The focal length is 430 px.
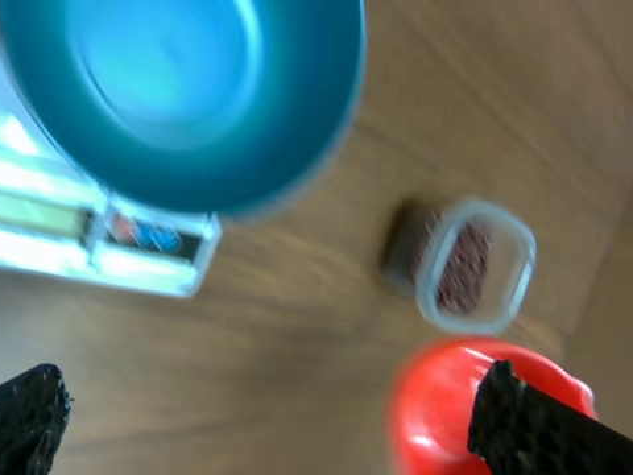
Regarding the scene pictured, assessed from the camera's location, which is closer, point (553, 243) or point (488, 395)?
point (488, 395)

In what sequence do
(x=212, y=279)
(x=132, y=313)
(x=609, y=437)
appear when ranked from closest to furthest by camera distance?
(x=609, y=437) < (x=132, y=313) < (x=212, y=279)

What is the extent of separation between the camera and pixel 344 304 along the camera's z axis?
418mm

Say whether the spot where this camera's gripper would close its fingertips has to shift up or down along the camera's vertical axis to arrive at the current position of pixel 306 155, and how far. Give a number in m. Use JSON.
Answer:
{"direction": "up", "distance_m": 0.079}

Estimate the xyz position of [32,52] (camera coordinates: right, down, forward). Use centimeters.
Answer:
(-12.0, -7.8, 16.9)

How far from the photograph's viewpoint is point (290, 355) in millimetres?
392

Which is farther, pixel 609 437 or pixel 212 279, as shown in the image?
pixel 212 279

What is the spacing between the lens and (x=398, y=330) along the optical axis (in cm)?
48.2

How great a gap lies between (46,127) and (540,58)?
54.1 cm

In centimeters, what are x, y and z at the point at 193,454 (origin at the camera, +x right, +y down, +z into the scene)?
(-10.4, 18.3, 35.2)

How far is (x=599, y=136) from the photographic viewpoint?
0.662 m

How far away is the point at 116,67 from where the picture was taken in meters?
0.213

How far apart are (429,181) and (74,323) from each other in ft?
1.143

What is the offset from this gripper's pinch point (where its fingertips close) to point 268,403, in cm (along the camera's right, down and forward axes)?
(-3.5, 11.8, 29.4)

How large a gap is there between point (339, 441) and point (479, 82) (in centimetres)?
40.8

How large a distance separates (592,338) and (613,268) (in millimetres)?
127

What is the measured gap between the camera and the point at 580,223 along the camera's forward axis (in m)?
0.698

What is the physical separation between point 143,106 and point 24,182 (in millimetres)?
76

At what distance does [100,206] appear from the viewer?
0.242 m

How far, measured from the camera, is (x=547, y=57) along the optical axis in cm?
52.9

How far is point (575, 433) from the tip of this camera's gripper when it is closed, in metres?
0.056

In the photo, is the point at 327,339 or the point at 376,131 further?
the point at 327,339

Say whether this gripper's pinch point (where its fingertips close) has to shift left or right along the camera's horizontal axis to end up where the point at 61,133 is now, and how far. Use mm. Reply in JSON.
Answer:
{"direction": "left", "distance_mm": 92}

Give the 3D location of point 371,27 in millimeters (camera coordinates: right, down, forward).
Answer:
(44, -173, 357)

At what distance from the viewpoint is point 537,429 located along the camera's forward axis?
0.264 feet

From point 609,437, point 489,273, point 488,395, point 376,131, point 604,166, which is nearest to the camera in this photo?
point 609,437

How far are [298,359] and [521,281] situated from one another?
0.249 metres
